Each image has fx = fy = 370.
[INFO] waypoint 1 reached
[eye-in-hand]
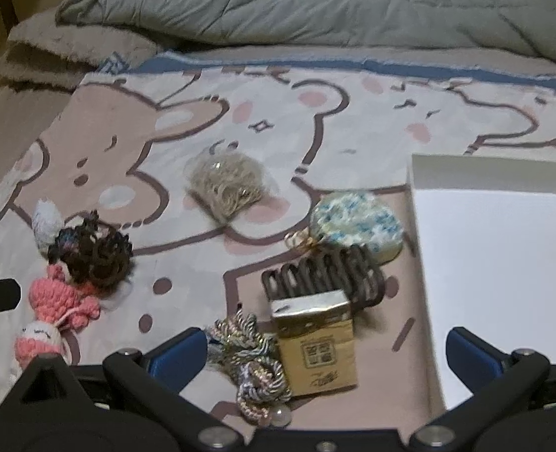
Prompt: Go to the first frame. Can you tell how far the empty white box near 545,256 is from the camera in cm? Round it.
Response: I'd estimate 31 centimeters.

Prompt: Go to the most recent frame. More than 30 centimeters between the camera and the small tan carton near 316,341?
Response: No.

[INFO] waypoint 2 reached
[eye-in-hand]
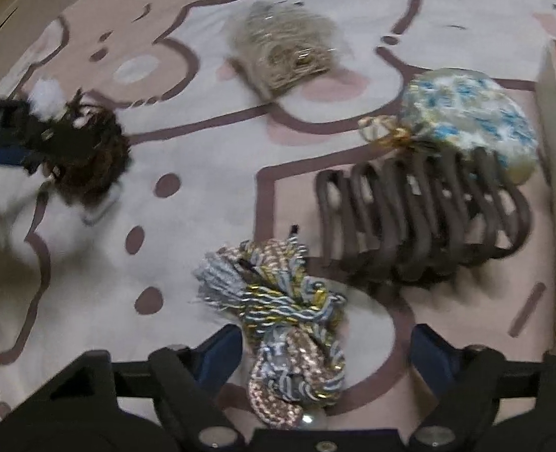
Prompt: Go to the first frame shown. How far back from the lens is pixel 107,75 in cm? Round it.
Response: Maybe 64 centimeters.

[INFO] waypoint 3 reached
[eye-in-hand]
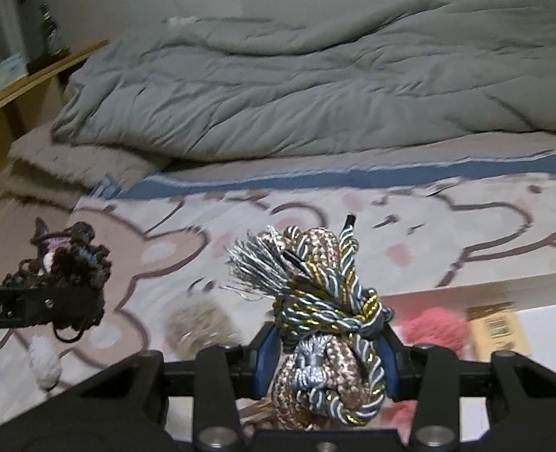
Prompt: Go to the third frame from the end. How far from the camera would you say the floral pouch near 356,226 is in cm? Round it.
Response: Estimated at 34 centimeters.

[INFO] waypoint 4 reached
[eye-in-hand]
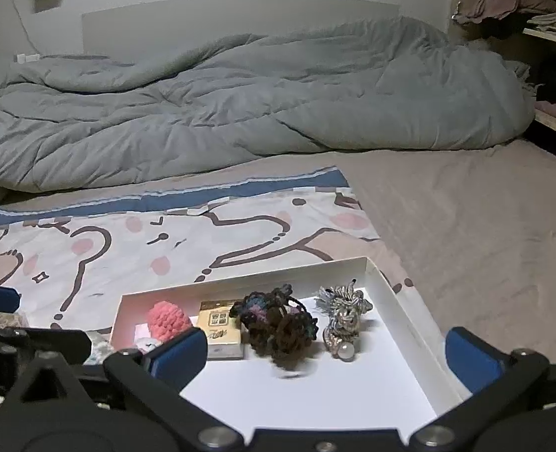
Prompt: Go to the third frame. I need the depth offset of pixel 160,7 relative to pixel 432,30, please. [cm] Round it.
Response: 30 centimeters farther.

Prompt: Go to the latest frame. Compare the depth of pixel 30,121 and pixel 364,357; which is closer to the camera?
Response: It looks like pixel 364,357 is nearer.

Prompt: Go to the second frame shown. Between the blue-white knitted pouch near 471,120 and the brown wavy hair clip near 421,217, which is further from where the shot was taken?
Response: I'd go with the blue-white knitted pouch.

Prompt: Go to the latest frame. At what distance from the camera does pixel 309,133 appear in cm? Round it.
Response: About 85 centimeters from the camera.

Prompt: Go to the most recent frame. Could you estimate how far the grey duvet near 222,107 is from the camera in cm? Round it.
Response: I'd say 85 centimeters.

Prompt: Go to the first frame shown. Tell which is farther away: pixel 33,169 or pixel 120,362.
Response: Pixel 33,169, by depth.

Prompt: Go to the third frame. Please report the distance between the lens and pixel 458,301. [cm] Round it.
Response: Pixel 458,301 sits about 34 centimeters away.

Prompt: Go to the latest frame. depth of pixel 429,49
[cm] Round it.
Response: 104 centimeters.

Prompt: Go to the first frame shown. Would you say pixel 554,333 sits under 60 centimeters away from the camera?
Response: Yes.

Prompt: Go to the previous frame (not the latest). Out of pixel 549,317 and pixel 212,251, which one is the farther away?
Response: pixel 212,251

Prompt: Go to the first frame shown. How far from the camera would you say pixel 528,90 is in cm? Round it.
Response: The depth is 50 centimeters.

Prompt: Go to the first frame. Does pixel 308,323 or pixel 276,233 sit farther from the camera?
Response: Pixel 276,233 is deeper.

